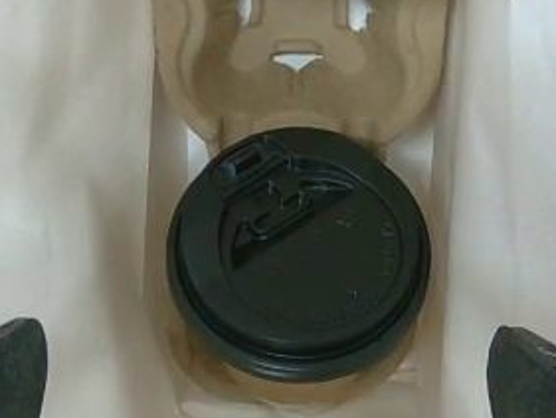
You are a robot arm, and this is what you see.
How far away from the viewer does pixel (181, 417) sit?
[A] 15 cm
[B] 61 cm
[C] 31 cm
[C] 31 cm
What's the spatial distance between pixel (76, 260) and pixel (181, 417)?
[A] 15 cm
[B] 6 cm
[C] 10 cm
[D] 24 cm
[C] 10 cm
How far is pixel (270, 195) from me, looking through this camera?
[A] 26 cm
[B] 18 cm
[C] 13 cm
[A] 26 cm
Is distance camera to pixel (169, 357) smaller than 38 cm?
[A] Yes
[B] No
[A] Yes
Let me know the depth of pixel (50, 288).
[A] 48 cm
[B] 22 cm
[B] 22 cm
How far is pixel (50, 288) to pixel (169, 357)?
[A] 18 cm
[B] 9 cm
[B] 9 cm
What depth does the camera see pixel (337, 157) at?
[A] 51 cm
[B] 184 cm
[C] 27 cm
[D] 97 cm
[C] 27 cm
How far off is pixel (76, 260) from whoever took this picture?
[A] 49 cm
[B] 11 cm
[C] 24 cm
[C] 24 cm
